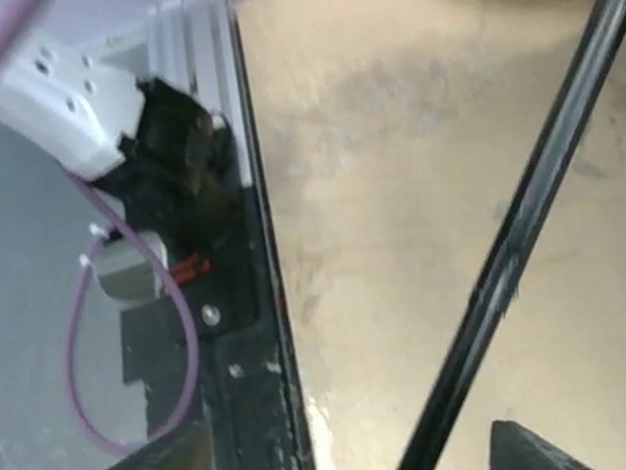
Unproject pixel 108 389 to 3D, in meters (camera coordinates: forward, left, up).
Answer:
(0.561, 0.158, -0.120)

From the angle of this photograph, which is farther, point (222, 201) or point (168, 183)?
point (222, 201)

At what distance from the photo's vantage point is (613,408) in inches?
17.10

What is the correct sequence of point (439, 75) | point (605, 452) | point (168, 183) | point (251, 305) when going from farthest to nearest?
point (439, 75), point (251, 305), point (168, 183), point (605, 452)

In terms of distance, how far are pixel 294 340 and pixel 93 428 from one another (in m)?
0.167

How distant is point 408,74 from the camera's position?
618 mm

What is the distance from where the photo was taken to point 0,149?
740mm

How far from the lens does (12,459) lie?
0.559m

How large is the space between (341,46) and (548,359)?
35.1cm

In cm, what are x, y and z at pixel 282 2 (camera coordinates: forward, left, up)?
(71.8, 2.9, 23.4)

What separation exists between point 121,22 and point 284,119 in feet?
0.836

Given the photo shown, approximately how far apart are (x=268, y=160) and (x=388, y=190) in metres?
0.118

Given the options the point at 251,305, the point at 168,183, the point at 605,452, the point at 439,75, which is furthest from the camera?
the point at 439,75

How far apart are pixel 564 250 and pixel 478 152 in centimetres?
11.0

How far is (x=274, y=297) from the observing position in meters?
0.566

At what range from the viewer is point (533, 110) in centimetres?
55.7

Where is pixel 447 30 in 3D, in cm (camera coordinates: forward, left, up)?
(62.8, -12.1, 18.3)

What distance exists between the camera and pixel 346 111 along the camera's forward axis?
62.2 centimetres

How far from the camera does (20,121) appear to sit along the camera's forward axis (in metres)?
0.440

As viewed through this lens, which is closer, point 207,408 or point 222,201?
point 207,408

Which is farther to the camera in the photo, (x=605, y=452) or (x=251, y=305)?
(x=251, y=305)

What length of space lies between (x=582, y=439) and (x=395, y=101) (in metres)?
0.316

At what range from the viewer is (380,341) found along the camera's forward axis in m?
0.510
